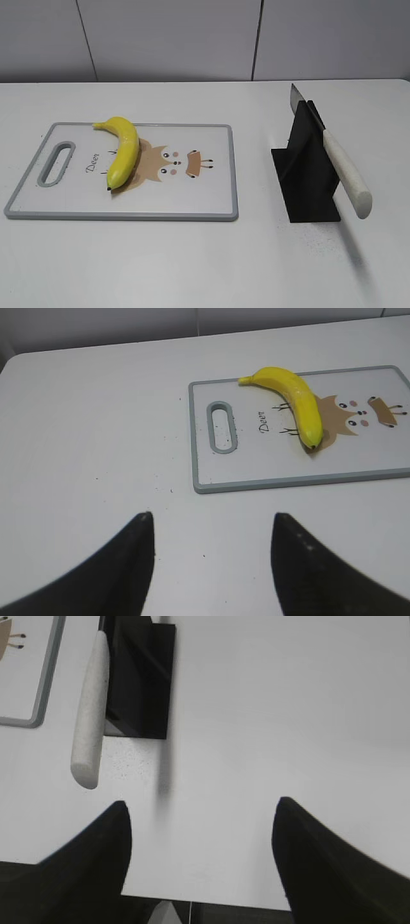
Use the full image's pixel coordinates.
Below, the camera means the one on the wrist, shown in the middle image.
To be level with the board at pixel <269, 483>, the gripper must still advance 262 mm.
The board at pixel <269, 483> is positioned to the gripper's right.
